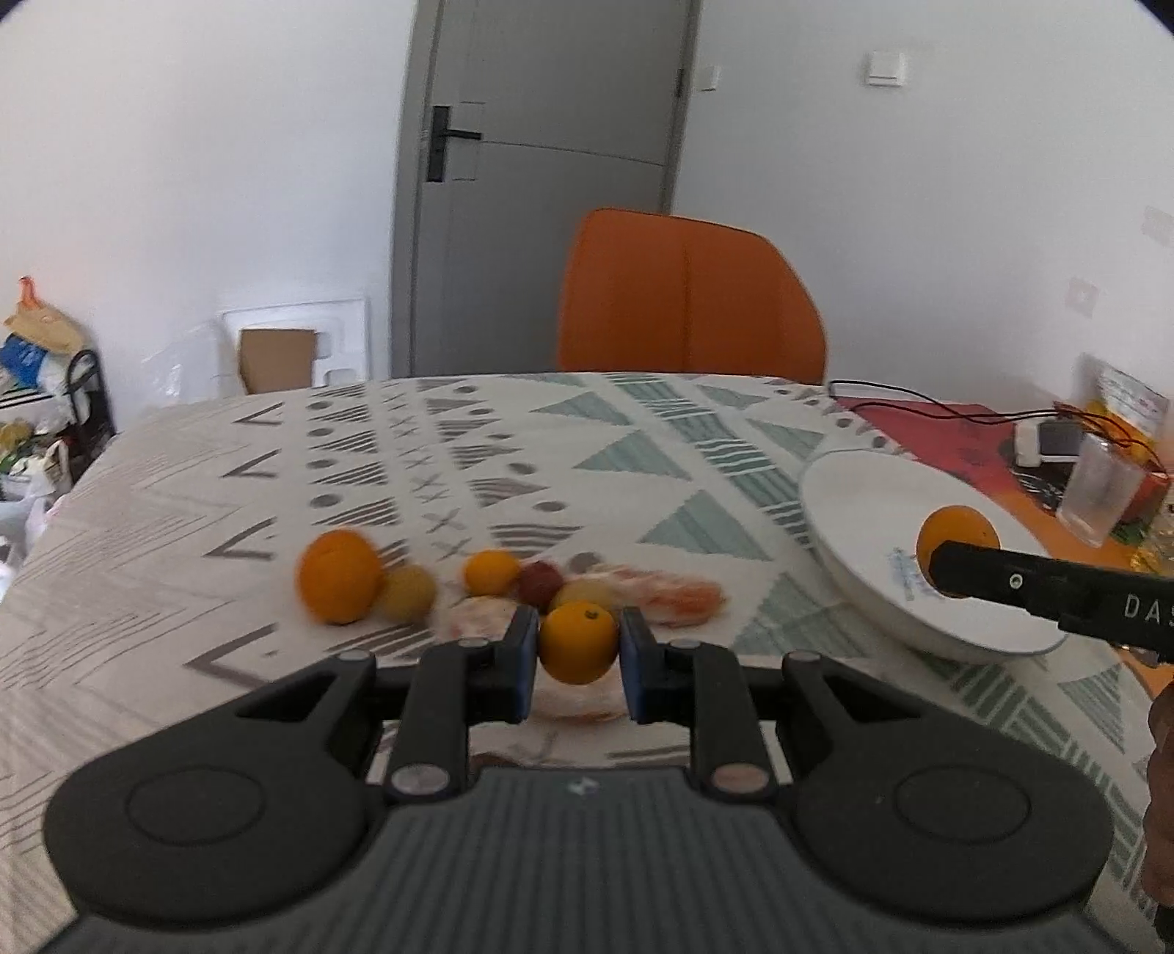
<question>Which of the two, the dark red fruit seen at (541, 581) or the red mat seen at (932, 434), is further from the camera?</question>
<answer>The red mat, it's more distant.</answer>
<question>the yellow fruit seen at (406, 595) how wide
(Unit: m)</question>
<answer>Somewhere near 0.024 m.</answer>
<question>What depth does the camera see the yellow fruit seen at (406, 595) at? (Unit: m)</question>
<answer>It's roughly 0.221 m from the lens.</answer>
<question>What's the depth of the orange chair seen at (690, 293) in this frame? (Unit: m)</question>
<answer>0.808 m or so.</answer>
